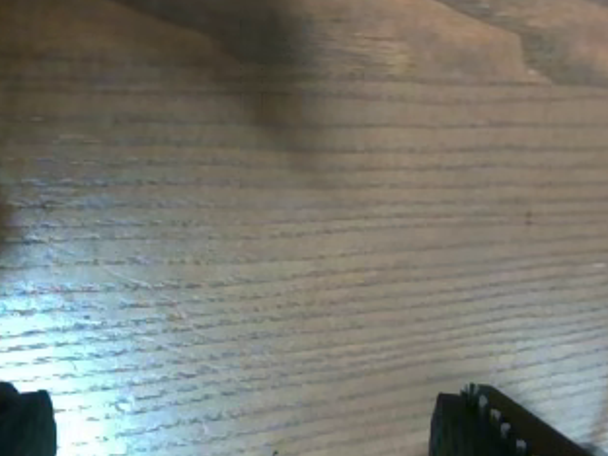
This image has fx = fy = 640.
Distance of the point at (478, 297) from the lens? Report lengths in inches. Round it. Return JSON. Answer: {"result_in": 7}
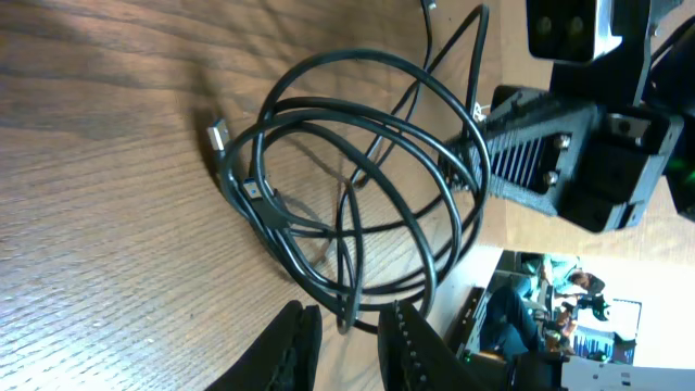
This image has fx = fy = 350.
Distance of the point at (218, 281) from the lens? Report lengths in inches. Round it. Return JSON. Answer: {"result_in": 8}
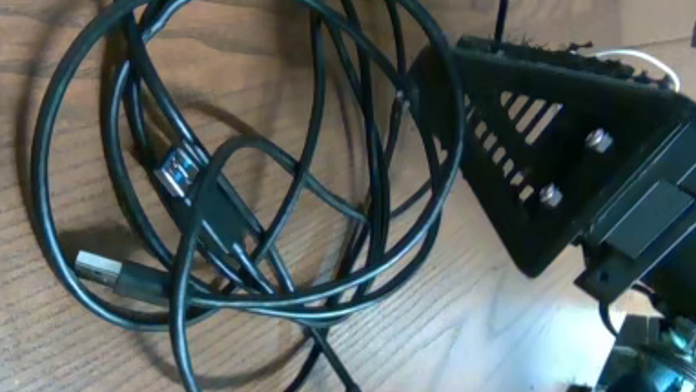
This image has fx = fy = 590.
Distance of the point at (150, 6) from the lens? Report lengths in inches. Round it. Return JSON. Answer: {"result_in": 7}
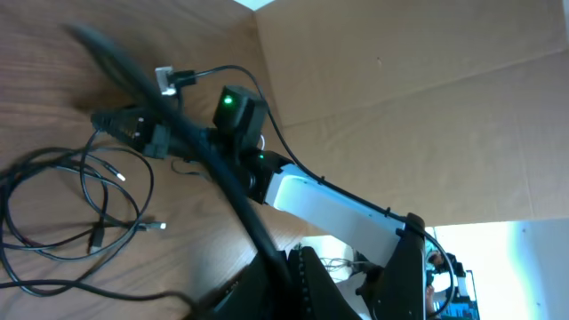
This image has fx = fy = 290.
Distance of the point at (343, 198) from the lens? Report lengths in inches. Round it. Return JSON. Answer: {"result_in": 15}
